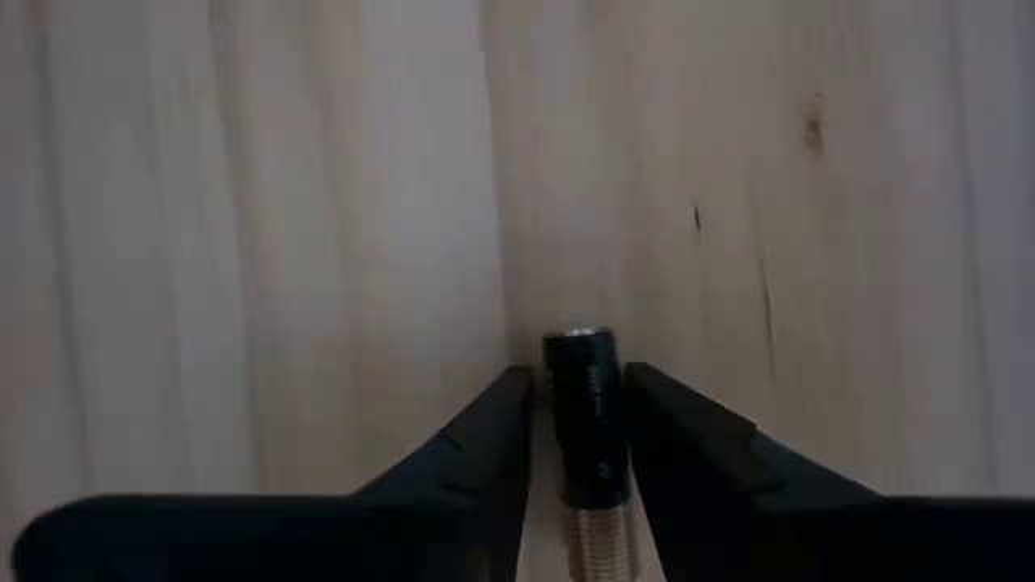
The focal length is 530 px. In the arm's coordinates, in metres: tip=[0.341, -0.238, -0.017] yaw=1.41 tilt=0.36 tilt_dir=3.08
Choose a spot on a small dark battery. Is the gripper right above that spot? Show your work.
Small dark battery: at (584, 403)
Going straight down, the gripper lands at: (572, 383)
Offset right in the picture ≈ 0.001 m
Offset up in the picture ≈ -0.001 m
Picture right, in the arm's axes = (cos(yaw), sin(yaw)) = (cos(1.41), sin(1.41)) = (0.160, 0.987)
Picture up, in the arm's axes = (-sin(yaw), cos(yaw)) = (-0.987, 0.160)
Move = offset right × picture right + offset up × picture up = 0.001 × (0.160, 0.987) + (-0.001) × (-0.987, 0.160) = (0.001, 0.001) m
Target = tip + move = (0.341, -0.238) + (0.001, 0.001) = (0.342, -0.237) m
Length of the move = √(0.001² + 0.001²) = 0.001 m
Lined up (within 0.02 m)? 0.001 < 0.02, so yes
